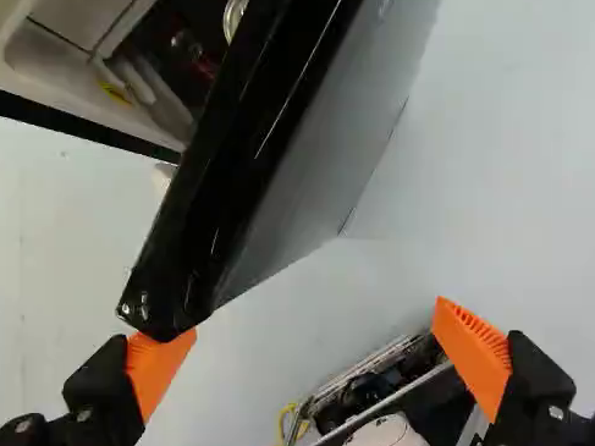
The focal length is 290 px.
camera-to-point [572, 357] distance (centimetres) = 76.1
depth of point [6, 203] (centimetres) = 115.0
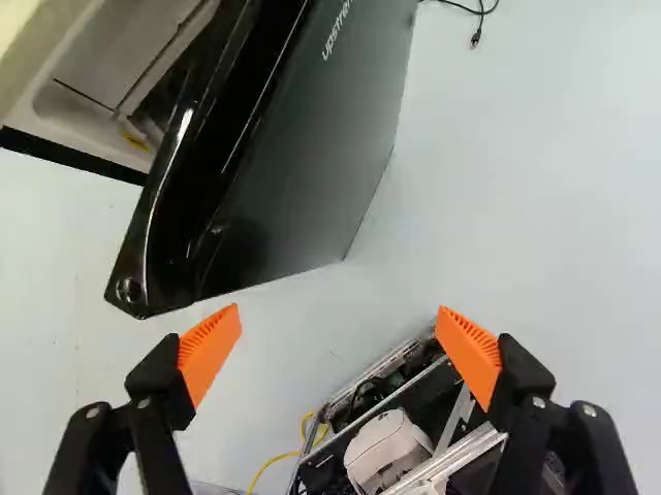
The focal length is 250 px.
camera-to-point [559, 453] distance (centimetres) = 10.1
depth of point [585, 350] (centimetres) = 82.5
